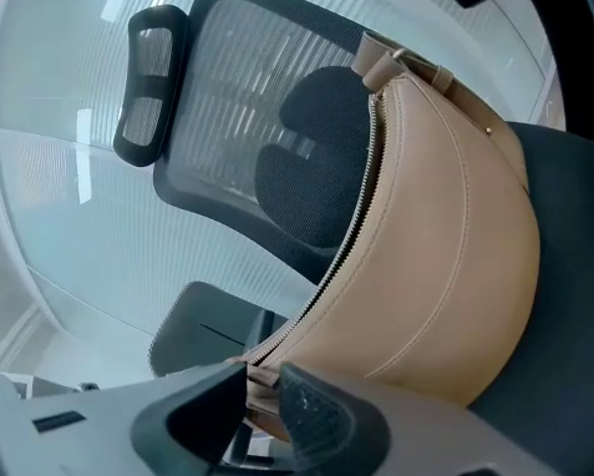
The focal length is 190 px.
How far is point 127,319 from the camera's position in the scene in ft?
2.687

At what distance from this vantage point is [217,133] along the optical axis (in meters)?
0.339

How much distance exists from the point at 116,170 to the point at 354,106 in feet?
2.352

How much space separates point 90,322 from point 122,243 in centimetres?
95.4

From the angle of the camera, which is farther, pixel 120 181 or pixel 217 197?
pixel 120 181

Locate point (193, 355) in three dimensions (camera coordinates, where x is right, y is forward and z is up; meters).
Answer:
(-0.219, 0.317, -0.254)

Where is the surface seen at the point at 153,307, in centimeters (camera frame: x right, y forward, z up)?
(-75.4, 77.1, -35.4)

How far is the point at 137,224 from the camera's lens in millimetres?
564

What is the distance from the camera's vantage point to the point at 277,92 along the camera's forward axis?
11.24 inches

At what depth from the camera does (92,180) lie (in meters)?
0.452

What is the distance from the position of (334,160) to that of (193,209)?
1.106 ft

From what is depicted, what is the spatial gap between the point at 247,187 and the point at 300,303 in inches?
22.33

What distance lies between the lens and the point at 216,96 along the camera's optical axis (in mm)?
305

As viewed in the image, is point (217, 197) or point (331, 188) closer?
point (331, 188)

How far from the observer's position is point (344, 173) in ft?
1.075

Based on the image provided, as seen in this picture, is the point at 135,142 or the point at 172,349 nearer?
the point at 172,349

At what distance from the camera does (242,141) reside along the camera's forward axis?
0.334 m
